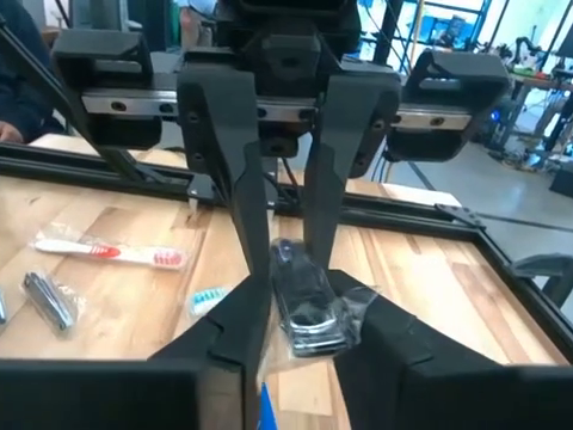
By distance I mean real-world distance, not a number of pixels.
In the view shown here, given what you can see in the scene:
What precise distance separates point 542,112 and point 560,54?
1.770 feet

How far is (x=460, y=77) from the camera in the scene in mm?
163

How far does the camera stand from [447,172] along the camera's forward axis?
352.1 cm

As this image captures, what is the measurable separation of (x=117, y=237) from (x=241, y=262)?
0.486 feet

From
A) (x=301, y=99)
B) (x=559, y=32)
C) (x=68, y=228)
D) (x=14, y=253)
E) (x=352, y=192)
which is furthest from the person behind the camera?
(x=559, y=32)

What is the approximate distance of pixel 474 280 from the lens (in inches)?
19.62

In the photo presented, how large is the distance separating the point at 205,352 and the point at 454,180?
360.2cm

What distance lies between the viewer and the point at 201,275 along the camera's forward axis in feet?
1.346

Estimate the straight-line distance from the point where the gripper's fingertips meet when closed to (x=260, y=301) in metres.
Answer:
0.029

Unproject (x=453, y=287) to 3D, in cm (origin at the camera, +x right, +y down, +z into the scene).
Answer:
(20.0, 8.7, 47.6)

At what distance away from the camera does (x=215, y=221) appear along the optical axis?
51.2 centimetres

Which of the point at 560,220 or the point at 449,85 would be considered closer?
the point at 449,85

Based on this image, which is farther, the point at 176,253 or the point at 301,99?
the point at 176,253

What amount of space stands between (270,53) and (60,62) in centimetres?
8.2

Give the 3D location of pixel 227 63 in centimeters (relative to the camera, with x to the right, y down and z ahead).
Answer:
(-2.5, -6.2, 15.9)

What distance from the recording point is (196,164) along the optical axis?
0.575ft

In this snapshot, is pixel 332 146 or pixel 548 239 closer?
pixel 332 146

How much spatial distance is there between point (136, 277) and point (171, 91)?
270 millimetres

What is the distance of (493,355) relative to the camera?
38.4 centimetres

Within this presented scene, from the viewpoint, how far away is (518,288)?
480mm

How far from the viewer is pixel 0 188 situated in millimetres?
489

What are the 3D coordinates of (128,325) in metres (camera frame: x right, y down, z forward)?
(-0.139, 0.097, 0.331)

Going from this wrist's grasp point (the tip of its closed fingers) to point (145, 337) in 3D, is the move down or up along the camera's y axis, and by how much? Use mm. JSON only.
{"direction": "down", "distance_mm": 85}

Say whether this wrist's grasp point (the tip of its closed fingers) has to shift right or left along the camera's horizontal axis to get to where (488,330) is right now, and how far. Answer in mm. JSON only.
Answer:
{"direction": "right", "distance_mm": 208}

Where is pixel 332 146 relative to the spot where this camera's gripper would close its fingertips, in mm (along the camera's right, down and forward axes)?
(13, -46, 43)

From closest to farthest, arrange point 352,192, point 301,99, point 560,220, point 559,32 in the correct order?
point 301,99, point 352,192, point 560,220, point 559,32

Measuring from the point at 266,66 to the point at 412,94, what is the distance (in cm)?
6.9
